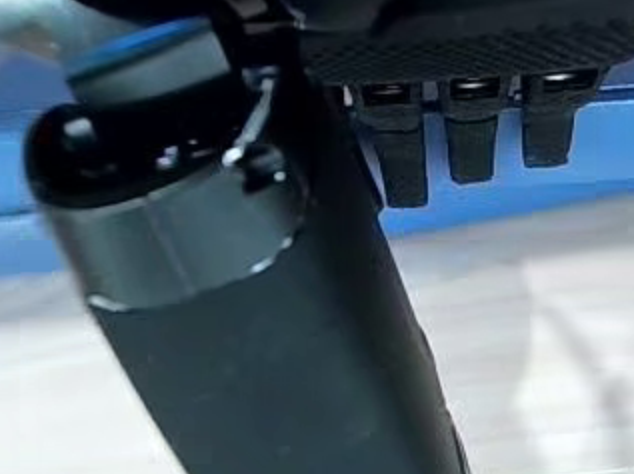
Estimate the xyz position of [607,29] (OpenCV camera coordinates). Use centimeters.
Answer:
(3.1, -2.2, 6.0)

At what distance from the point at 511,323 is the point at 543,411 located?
0.105ft

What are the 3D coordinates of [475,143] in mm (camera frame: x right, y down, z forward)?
(34, -20, 125)

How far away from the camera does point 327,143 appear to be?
71 mm

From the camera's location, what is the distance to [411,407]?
0.084 meters

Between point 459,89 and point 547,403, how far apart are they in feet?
0.439

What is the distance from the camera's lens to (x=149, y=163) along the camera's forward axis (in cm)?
6.4

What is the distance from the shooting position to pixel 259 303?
0.217 ft

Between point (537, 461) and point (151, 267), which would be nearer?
point (151, 267)

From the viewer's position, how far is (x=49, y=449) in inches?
9.14

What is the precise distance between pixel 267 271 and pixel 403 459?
0.039m

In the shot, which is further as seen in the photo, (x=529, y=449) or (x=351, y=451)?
(x=529, y=449)

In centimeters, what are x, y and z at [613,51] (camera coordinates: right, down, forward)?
(3.4, -2.2, 6.5)

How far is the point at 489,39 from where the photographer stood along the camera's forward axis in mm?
63

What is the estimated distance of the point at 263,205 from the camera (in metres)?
0.063

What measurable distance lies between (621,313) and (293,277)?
17.4 cm

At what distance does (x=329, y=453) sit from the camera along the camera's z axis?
0.081 meters

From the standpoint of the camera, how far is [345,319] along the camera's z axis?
73mm
